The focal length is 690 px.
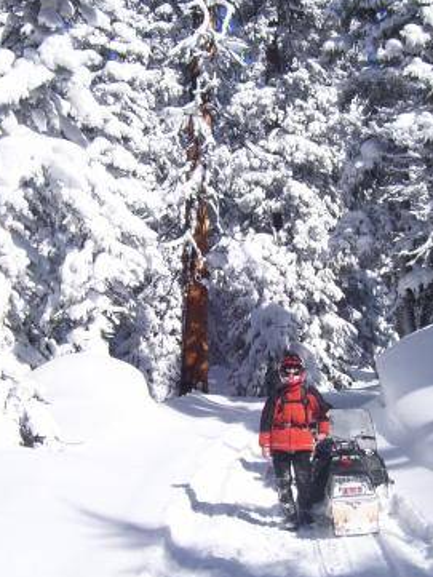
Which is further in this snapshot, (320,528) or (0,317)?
(0,317)

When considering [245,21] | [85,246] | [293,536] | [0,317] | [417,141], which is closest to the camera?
[293,536]

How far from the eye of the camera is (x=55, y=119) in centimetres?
1261

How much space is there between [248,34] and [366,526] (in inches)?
694

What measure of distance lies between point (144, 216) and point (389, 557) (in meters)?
16.8

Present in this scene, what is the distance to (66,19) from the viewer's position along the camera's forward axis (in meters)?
13.8

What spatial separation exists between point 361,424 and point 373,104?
10.2m

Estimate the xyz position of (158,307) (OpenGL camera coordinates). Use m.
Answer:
(-2.00, -0.69, -24.28)

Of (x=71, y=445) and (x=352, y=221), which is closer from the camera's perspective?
(x=71, y=445)

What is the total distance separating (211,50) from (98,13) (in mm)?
6587

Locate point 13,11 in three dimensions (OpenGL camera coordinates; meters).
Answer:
(-3.54, 4.80, -12.61)

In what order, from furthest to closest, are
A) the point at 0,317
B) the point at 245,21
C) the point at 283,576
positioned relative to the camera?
the point at 245,21, the point at 0,317, the point at 283,576

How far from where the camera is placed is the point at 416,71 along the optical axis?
49.0 feet

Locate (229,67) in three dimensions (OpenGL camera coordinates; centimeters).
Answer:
(38, 634, -2058)

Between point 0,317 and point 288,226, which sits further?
point 288,226

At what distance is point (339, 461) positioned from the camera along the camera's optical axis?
7.50 metres

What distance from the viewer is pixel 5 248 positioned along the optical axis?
11.4 m

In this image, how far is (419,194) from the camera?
15815mm

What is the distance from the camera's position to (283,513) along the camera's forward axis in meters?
8.32

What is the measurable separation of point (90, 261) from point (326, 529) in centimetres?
1220

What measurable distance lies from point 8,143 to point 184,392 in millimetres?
9785

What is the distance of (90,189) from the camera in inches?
492

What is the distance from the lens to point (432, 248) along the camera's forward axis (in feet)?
50.5
